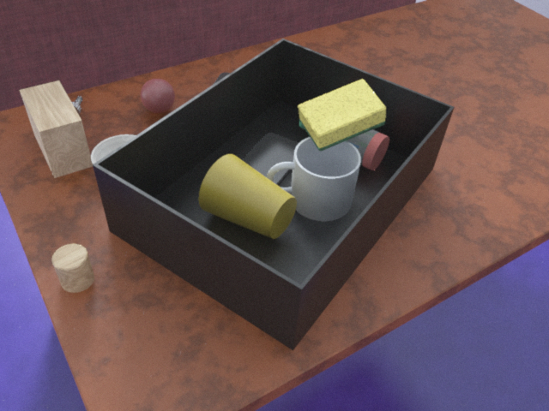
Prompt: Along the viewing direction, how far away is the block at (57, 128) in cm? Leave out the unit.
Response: 75.4

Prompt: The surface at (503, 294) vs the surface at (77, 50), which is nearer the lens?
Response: surface at (77, 50)

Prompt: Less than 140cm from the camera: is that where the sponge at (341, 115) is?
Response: Yes

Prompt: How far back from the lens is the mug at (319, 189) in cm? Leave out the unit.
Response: 72.3

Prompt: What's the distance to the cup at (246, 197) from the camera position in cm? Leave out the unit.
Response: 69.0

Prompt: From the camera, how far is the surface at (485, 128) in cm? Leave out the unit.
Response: 94.5

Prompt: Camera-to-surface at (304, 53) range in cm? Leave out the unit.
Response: 87.5

